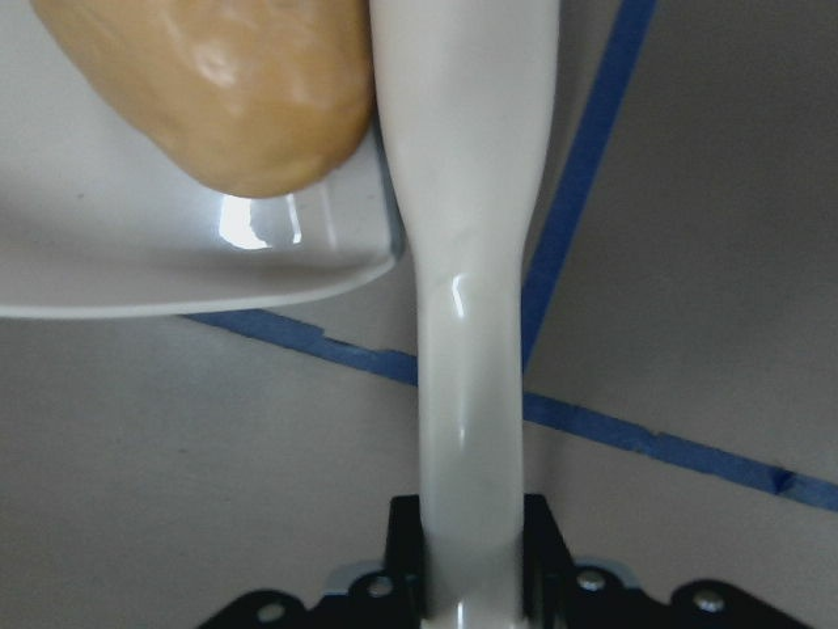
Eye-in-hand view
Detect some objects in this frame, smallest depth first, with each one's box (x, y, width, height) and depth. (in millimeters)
brown potato: [31, 0, 342, 197], 144 mm
blue tape: [521, 0, 135, 366], 181 mm
white bowl: [0, 0, 402, 318], 183 mm
blue tape: [186, 309, 232, 76], 197 mm
blue tape: [524, 393, 314, 118], 208 mm

